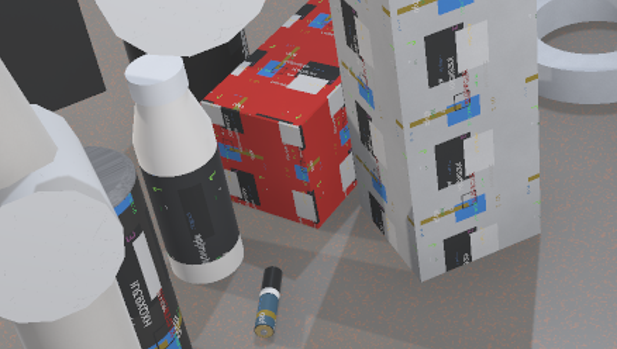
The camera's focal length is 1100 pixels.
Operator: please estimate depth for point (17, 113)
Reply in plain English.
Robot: The camera sees point (17, 113) at a depth of 34.6 centimetres.
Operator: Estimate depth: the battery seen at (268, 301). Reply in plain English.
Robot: The estimated depth of the battery seen at (268, 301) from the camera is 58.0 centimetres.
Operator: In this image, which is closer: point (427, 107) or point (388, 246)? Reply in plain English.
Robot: The nearer to the camera, of point (427, 107) and point (388, 246), is point (427, 107).
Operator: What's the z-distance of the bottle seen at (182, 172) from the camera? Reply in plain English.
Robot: The bottle seen at (182, 172) lies at roughly 56.4 centimetres from the camera.
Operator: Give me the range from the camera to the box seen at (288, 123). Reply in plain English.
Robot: The camera sees the box seen at (288, 123) at a depth of 59.3 centimetres.
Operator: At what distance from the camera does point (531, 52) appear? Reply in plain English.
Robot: Seen from the camera, point (531, 52) lies at a depth of 53.2 centimetres.
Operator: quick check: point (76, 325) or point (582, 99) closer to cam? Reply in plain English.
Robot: Looking at point (76, 325) and point (582, 99), what sits nearer the lens is point (76, 325).
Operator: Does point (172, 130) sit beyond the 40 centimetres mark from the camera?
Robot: Yes.
